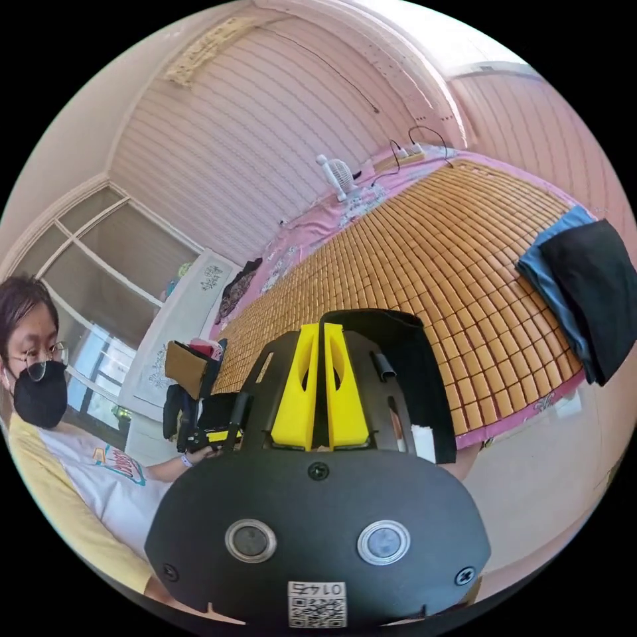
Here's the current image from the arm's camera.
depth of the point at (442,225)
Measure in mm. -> ~405 mm
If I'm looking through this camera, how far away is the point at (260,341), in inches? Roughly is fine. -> ~31 in
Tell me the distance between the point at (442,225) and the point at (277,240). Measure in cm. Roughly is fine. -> ~149 cm
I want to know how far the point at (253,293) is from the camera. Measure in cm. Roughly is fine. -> ~123 cm
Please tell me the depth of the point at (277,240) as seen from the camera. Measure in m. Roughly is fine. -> ~1.60 m
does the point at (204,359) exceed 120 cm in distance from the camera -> No
